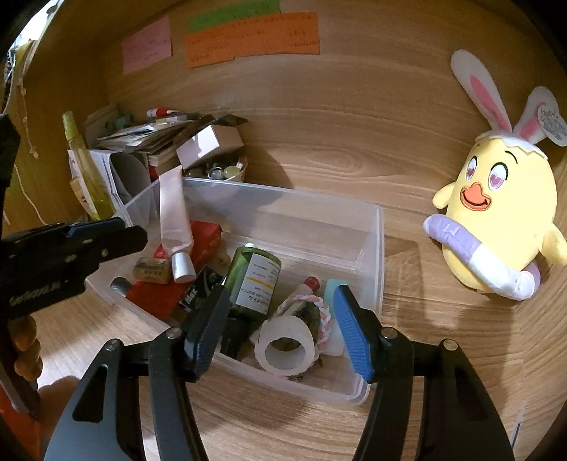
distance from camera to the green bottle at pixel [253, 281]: 15.9 centimetres
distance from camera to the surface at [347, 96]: 23.1 centimetres
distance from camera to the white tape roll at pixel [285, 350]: 13.9 centimetres
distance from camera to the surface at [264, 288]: 16.2 centimetres
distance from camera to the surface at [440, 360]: 5.5 centimetres
